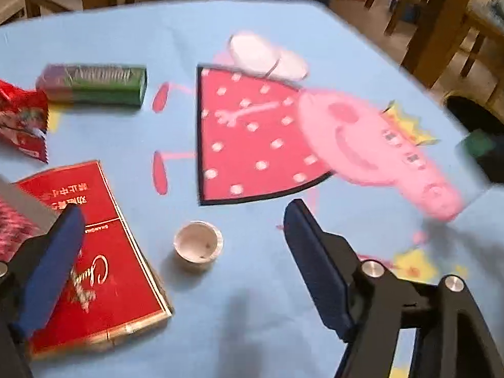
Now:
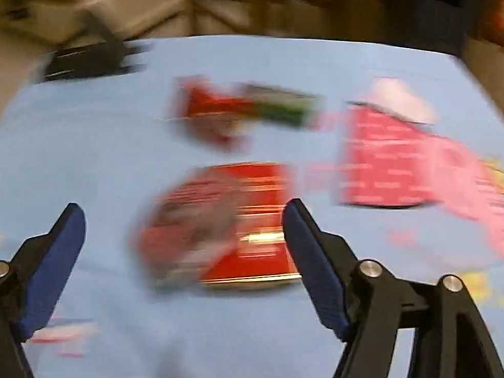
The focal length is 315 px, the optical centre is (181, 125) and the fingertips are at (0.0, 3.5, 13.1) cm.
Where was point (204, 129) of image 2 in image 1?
[9, 133]
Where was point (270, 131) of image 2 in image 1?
[98, 121]
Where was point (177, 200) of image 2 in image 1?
out of view
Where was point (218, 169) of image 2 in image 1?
[24, 184]
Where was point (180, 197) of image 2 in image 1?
out of view
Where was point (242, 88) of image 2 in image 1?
[55, 73]
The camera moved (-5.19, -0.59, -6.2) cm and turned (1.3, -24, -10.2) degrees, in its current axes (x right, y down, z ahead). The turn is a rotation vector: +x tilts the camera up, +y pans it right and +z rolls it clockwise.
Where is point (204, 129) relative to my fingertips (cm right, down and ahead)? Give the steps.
Same point in image 1: (9, 133)
Lens distortion: too large to triangulate
Depth ≈ 29.1 cm
Right of the camera = (x - centre x) × depth / focal length = (204 - 181) × 29.1 / 315 = 2.1 cm
Down from the camera = (y - centre y) × depth / focal length = (129 - 125) × 29.1 / 315 = 0.4 cm
From the fingertips = (right, down, depth) - fingertips = (2.1, 0.4, 29.1) - (0.0, 3.5, 13.1) = (2.1, -3.1, 16.0) cm
Between the fingers? no
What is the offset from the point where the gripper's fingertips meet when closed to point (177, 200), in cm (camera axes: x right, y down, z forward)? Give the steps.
Same point in image 1: out of view, so can't triangulate
Depth ≈ 21.1 cm
Right of the camera = (x - centre x) × depth / focal length = (177 - 181) × 21.1 / 315 = -0.3 cm
Down from the camera = (y - centre y) × depth / focal length = (200 - 125) × 21.1 / 315 = 5.0 cm
From the fingertips = (right, down, depth) - fingertips = (-0.3, 5.0, 21.1) - (0.0, 3.5, 13.1) = (-0.3, 1.5, 8.0) cm
Between the fingers? no
